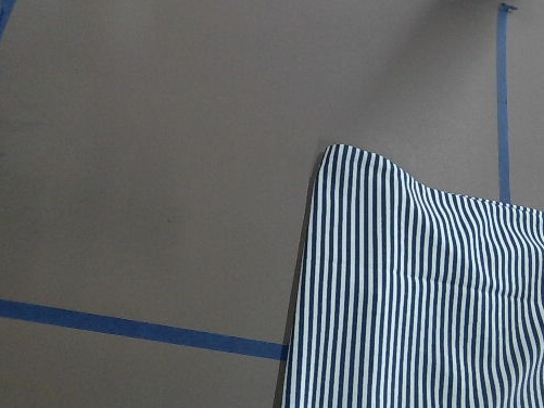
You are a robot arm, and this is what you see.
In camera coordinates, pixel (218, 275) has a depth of 33.5 cm.
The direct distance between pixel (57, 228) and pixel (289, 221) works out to 15.2 cm.
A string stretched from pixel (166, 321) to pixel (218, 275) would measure 4.4 cm.
